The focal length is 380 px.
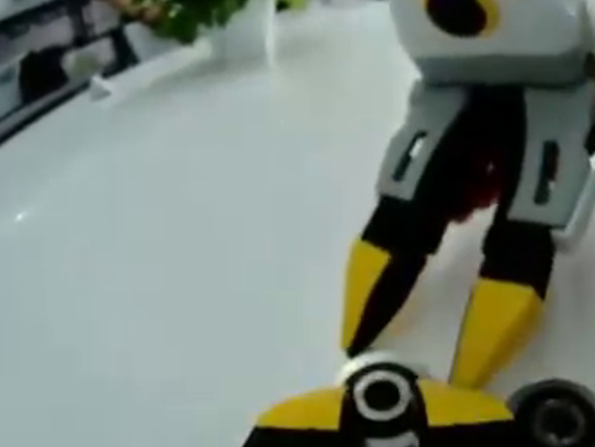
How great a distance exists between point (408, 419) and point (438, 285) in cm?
8.6

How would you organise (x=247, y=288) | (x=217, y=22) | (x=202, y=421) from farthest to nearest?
(x=217, y=22)
(x=247, y=288)
(x=202, y=421)

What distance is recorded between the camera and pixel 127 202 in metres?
0.32

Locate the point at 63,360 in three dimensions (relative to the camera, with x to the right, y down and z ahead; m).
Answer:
(-0.144, 0.080, 0.185)

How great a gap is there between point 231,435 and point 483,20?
7.26 inches

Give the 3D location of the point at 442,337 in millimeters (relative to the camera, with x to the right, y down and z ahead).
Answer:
(62, 51, 154)

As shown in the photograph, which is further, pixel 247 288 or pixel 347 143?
pixel 347 143

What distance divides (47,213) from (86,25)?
262.5 centimetres

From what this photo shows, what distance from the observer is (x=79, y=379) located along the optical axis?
17.2cm

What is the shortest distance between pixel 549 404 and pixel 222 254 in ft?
0.64

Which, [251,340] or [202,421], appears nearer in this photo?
[202,421]

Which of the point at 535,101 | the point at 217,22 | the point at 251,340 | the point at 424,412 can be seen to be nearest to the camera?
the point at 424,412

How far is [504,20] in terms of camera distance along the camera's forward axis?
0.10m

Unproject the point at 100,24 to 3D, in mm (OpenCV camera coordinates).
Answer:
(-1527, -1405, 2248)

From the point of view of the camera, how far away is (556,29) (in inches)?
3.64

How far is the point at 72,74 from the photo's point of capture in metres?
1.85

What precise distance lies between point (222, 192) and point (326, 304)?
0.489 ft

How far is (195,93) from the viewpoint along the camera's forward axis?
22.85 inches

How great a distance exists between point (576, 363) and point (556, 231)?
7.1 centimetres

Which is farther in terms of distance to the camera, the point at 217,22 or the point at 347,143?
the point at 217,22

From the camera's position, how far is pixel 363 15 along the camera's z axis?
3.529 ft

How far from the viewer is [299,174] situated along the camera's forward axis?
0.30 m

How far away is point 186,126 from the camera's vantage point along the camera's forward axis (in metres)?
0.45
